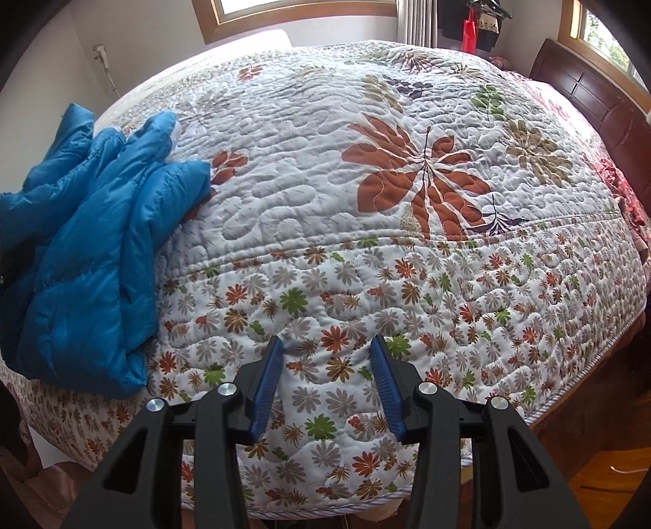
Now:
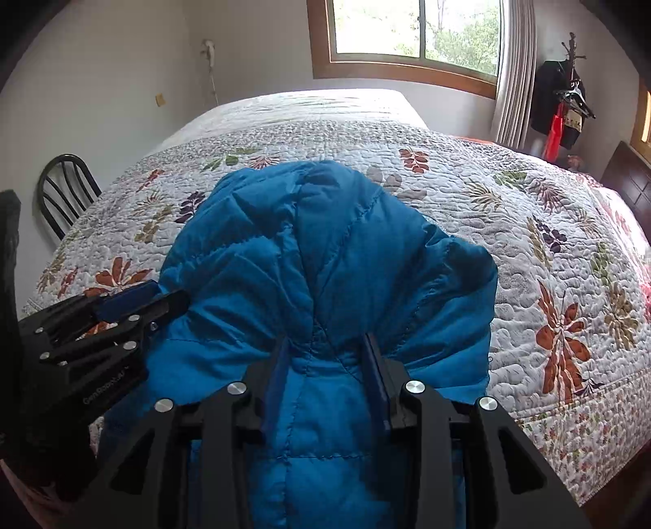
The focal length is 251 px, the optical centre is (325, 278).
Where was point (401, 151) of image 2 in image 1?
[241, 71]
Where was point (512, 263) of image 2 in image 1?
[313, 105]
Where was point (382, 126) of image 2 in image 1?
[235, 60]
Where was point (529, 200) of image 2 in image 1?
[389, 69]
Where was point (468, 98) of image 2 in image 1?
[368, 20]
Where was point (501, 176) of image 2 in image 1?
[358, 59]
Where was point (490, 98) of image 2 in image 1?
[391, 16]
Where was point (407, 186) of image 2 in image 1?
[229, 93]
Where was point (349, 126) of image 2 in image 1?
[204, 71]
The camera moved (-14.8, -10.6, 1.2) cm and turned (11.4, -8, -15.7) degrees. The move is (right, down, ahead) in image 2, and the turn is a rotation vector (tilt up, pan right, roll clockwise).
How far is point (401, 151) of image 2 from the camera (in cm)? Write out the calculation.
In image 1: (241, 71)
Lens distortion: too large to triangulate
Estimated depth ≈ 41.2 cm
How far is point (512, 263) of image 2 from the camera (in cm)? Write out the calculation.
In image 1: (313, 105)
Lens distortion: too large to triangulate
Estimated depth ≈ 22.4 cm
